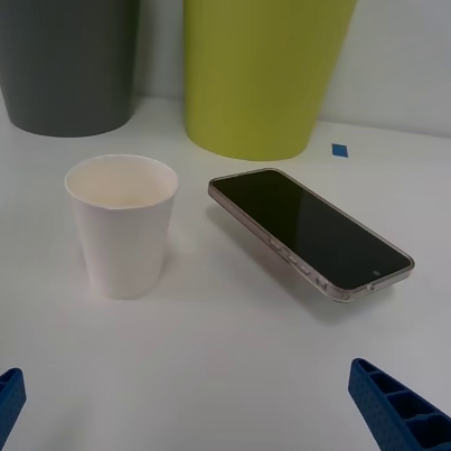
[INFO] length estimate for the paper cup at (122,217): 10 cm.
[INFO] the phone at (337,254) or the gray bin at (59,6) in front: The phone.
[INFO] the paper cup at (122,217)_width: 6 cm.
